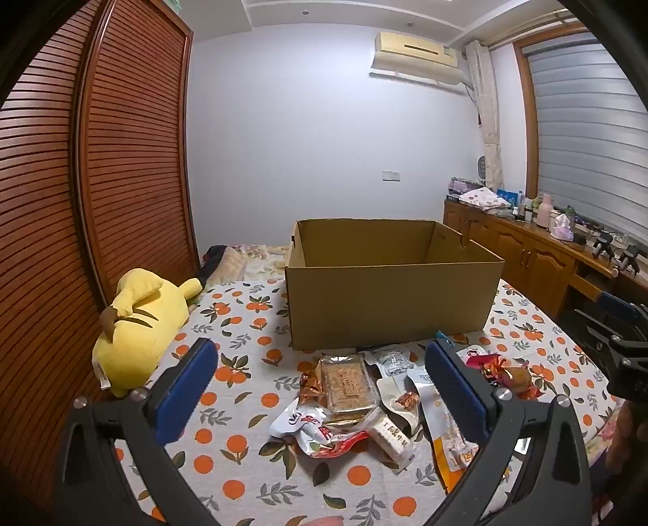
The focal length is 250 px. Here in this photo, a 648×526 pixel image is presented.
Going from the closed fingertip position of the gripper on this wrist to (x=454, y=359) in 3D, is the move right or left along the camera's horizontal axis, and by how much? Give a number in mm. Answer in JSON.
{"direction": "right", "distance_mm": 51}

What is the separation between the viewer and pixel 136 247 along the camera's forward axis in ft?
2.370

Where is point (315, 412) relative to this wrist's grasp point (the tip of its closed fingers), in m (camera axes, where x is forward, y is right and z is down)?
(0.090, -0.007, 0.108)

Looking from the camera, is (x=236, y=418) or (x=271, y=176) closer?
(x=236, y=418)

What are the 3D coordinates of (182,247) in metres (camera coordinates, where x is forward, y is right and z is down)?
(1.122, -0.709, -0.110)

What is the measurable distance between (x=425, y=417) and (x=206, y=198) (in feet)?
7.612

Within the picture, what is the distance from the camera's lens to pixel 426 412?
0.679 ft

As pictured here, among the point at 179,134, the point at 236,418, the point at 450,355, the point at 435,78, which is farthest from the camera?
the point at 435,78

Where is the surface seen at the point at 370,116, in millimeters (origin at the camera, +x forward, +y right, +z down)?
(1863, 425, -1344)

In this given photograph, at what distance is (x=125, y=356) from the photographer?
1.166ft

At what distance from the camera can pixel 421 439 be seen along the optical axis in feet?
0.619

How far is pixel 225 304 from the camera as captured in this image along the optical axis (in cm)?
43.0

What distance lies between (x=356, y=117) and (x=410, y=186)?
2.643 feet

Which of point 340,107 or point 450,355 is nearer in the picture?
point 450,355

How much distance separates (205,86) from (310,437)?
2521 mm

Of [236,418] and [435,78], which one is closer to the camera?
[236,418]

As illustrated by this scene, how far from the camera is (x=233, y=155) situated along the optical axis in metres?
1.915

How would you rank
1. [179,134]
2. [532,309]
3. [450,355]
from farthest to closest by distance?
[179,134] → [532,309] → [450,355]

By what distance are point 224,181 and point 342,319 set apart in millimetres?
2101

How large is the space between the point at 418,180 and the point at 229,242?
6.181ft

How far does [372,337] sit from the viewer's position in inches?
12.57

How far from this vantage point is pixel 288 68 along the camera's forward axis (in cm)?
162.9

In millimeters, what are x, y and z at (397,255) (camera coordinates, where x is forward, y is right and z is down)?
(520, 161, -28)

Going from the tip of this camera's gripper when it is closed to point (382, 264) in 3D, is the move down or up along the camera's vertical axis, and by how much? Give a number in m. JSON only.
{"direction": "up", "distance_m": 0.044}

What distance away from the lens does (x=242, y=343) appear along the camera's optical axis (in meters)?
0.334

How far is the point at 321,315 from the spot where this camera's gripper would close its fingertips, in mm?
169

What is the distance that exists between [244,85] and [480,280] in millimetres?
2299
